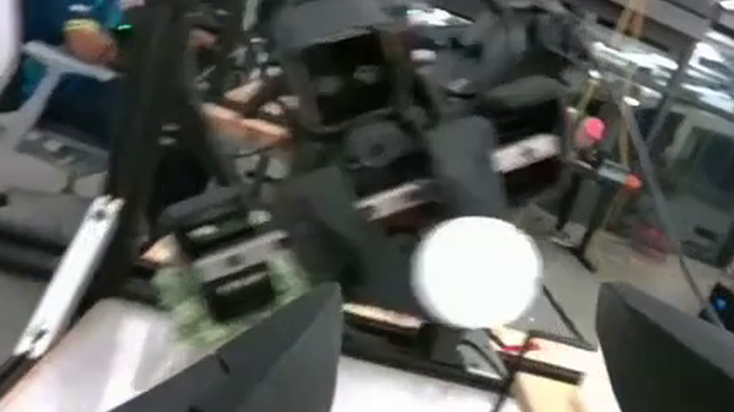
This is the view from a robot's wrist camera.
1. Give the depth of the spot at (465, 348) relative to the camera. Tell me briefly.
Roughly 65.0 cm from the viewpoint.
2. Camera distance of the spot at (700, 201)? Tell me briefly.
Around 442.0 cm.
3. closer to camera: the spot at (399, 290) or the spot at (288, 402)? Tell me briefly.
The closer one is the spot at (288, 402).
